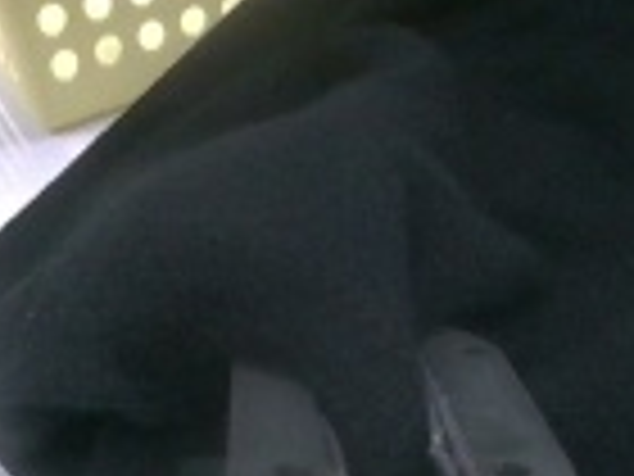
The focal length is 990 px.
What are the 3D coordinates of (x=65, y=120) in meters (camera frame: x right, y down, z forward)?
(-0.083, -0.038, 0.328)

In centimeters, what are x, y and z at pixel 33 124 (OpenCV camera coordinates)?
(-9.6, -3.8, 33.6)

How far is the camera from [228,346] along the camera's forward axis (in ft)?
0.34

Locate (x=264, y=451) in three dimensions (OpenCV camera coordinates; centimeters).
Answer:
(-0.4, 1.8, 8.1)

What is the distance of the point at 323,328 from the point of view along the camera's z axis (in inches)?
3.84

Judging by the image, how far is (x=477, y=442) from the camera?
0.08 meters

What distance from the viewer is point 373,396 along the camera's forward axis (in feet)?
0.30

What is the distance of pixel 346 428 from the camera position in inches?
3.54

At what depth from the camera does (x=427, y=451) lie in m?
0.09

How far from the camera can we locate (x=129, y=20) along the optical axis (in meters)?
0.32

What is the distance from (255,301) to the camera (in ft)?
0.34

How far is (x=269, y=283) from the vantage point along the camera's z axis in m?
0.10
